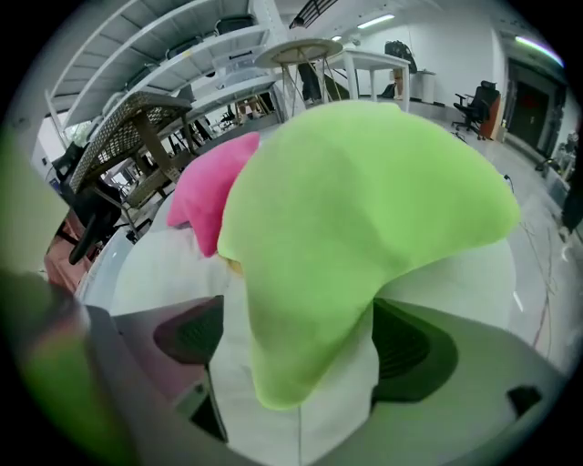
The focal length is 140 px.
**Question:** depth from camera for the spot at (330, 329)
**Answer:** The spot at (330, 329) appears at a camera distance of 3.1 inches.

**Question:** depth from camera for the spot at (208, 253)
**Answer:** The spot at (208, 253) appears at a camera distance of 10.6 inches.

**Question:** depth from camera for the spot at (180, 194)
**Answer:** The spot at (180, 194) appears at a camera distance of 10.9 inches.

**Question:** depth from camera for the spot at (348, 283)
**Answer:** The spot at (348, 283) appears at a camera distance of 3.2 inches.

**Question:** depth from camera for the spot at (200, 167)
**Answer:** The spot at (200, 167) appears at a camera distance of 11.0 inches.

